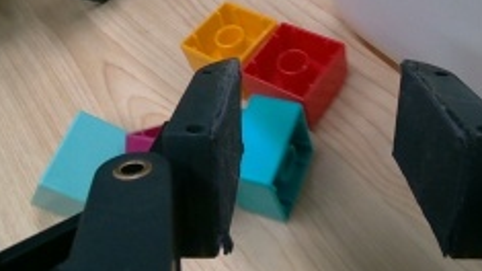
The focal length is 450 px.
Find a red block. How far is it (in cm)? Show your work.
Pixel: (296, 68)
Opposite edges: (261, 49), (337, 90)
Size in pixels = sqrt((337 - 261)^2 + (90 - 49)^2) = 86 px
True size ≈ 3.5 cm
Depth = focal length * true size / size in pixels = 450 * 3.5 / 86 = 18.3 cm
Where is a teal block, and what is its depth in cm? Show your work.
Pixel: (277, 142)
Opposite edges: (273, 218), (279, 99)
Size in pixels = sqrt((279 - 273)^2 + (218 - 99)^2) = 119 px
True size ≈ 4.1 cm
Depth = focal length * true size / size in pixels = 450 * 4.1 / 119 = 15.5 cm
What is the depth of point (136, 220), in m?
0.059
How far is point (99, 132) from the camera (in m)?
0.169
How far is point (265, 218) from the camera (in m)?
0.162
